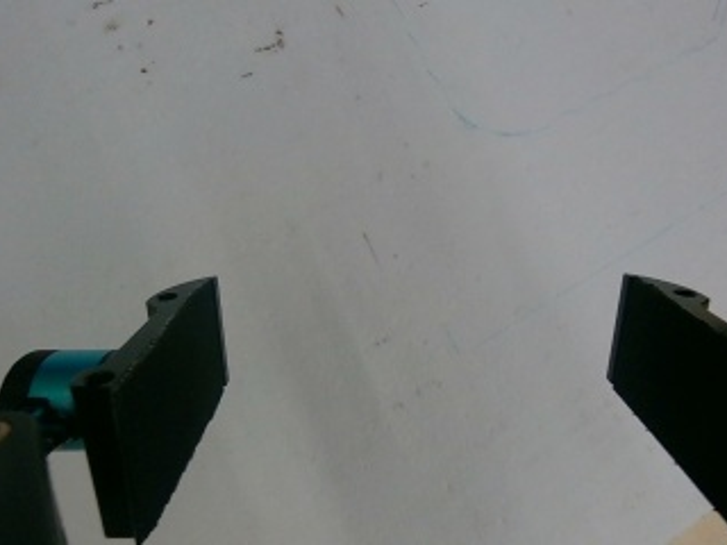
The z-distance from the camera to the white sheet near column 339, row 171 is 211 mm.
Of point column 510, row 412 and point column 703, row 355, the camera is closer to point column 703, row 355.
The distance between the camera and point column 453, row 473 comes out to 209 mm.
Point column 398, row 223 and point column 703, row 355 sit about 146 mm from each other.
From where the picture was taken, point column 566, row 135 is about 233 mm away.
Looking at point column 80, row 369 and point column 303, row 169, the camera sits closer to point column 80, row 369.
